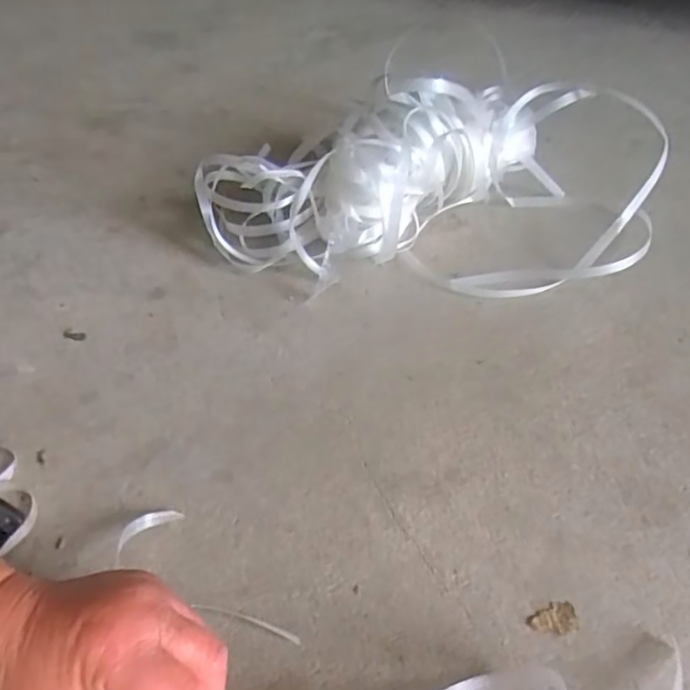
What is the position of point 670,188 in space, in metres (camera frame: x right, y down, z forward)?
(0.374, -0.180, 0.719)

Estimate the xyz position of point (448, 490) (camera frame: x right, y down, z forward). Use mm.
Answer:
(75, 105, 453)

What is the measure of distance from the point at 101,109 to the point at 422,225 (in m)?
0.643

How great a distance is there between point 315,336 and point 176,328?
0.137 m

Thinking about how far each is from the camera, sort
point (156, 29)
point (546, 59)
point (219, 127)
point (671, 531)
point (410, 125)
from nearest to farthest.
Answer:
point (671, 531) < point (410, 125) < point (219, 127) < point (546, 59) < point (156, 29)

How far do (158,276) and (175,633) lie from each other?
438 millimetres

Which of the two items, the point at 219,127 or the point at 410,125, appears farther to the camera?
the point at 219,127

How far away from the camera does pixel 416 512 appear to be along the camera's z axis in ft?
1.443

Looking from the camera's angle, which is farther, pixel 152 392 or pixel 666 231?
pixel 666 231

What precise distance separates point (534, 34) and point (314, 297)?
2.635ft

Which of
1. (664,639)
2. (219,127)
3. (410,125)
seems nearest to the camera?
(664,639)

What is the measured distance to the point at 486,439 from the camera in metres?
0.481

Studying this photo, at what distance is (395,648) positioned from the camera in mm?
378

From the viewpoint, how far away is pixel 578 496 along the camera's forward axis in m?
0.444

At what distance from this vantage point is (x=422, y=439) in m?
0.482

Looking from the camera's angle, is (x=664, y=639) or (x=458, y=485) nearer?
(x=664, y=639)

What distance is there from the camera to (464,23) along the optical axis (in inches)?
46.50

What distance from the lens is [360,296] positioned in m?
0.615

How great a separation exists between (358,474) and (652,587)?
0.206m

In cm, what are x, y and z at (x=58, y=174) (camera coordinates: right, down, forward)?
(-38.5, -22.9, 84.1)

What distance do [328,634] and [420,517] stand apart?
99mm

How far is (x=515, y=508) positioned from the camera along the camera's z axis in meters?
0.441

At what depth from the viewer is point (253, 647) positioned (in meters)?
0.383
